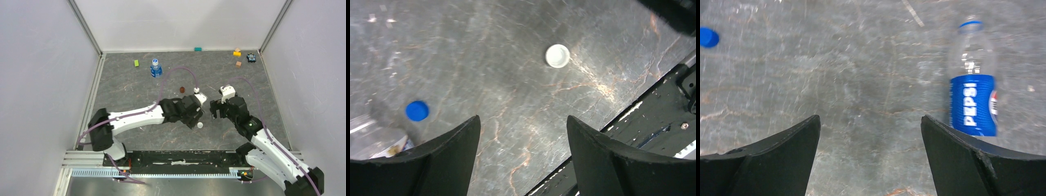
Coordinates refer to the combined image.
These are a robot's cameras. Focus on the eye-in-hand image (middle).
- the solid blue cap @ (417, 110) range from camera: 0.258 metres
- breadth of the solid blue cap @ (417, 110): 0.033 metres
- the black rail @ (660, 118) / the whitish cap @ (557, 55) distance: 0.190 metres
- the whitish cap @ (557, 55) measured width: 0.034 metres
